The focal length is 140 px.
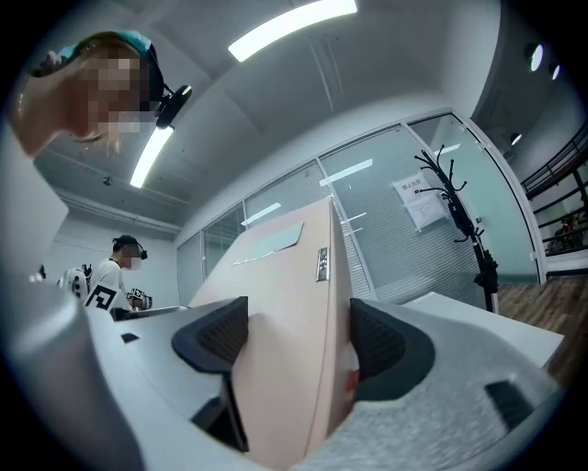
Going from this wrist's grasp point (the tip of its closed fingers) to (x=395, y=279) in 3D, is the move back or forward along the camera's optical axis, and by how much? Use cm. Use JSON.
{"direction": "forward", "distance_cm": 79.8}

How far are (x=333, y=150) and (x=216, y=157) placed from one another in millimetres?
2101

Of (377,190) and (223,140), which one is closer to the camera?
(377,190)

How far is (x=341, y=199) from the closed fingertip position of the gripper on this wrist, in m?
1.242

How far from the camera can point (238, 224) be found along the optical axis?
5.603ft

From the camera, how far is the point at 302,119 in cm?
161.8

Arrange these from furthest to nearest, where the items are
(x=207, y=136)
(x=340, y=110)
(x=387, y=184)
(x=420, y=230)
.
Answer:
1. (x=207, y=136)
2. (x=340, y=110)
3. (x=387, y=184)
4. (x=420, y=230)

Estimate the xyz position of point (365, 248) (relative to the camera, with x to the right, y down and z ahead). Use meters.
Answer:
(0.566, 0.141, 1.056)

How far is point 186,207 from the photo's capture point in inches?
98.59

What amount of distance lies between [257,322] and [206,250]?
7.595 feet

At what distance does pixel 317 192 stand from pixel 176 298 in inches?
123.31

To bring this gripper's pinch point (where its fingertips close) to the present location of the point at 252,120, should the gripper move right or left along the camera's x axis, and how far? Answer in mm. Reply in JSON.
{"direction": "left", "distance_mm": 672}

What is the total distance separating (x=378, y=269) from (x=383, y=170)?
87.7cm

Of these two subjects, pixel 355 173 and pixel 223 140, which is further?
pixel 223 140

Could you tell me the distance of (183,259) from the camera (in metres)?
2.219

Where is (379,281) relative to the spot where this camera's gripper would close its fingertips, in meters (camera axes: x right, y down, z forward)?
(0.666, 0.336, 0.848)

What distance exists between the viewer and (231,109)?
1.565 meters

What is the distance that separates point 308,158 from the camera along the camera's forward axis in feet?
4.699

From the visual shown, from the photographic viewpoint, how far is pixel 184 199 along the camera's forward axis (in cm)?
265.1

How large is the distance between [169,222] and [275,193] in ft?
9.310

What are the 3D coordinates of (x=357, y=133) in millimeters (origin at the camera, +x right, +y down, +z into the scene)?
(673, -1062, 1246)

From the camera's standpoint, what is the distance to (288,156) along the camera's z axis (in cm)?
155.9

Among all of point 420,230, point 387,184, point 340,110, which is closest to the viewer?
point 420,230

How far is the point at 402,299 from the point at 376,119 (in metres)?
1.834

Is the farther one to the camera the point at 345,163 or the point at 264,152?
the point at 264,152

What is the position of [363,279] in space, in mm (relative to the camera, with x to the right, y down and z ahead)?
(541, 382, 1013)

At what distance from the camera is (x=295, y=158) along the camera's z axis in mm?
1510
